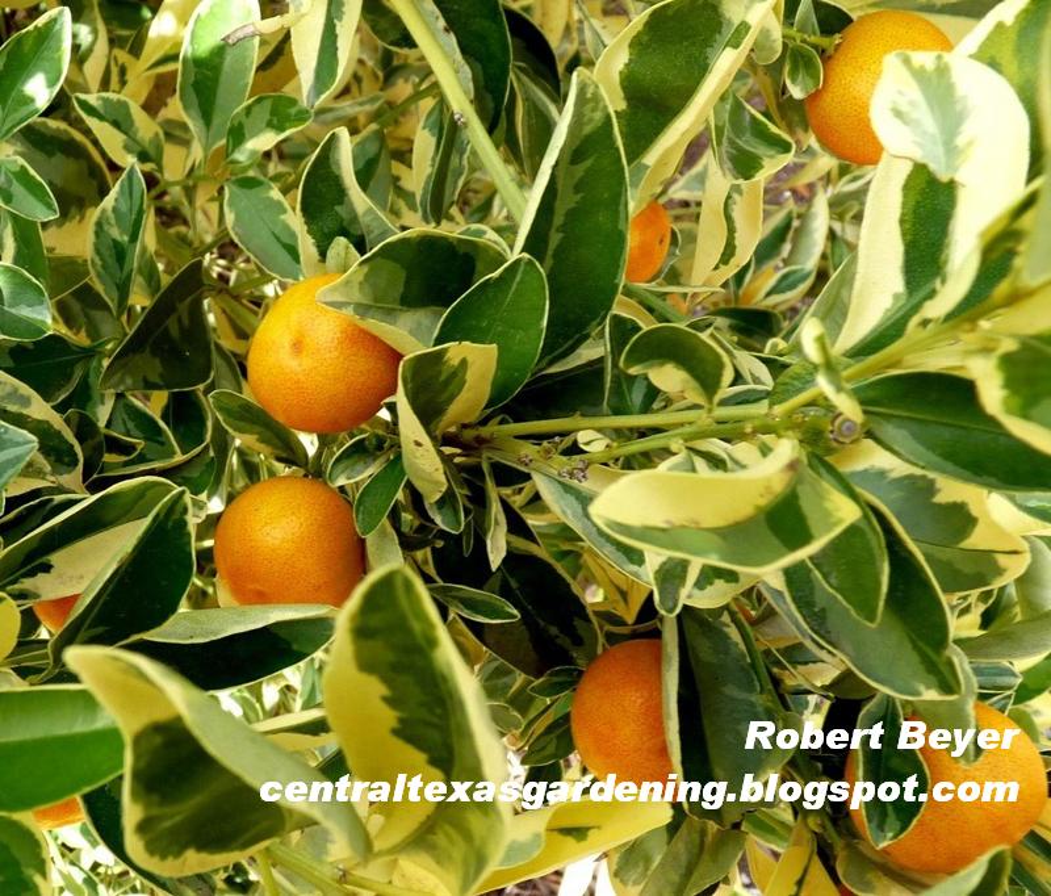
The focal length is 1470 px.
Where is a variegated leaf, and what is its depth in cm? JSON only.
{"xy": [415, 727], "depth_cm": 26.9}
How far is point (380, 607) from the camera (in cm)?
25.0
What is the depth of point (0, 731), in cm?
27.6
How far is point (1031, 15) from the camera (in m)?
0.297
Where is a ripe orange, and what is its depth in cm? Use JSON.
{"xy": [318, 364], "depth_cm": 33.4}
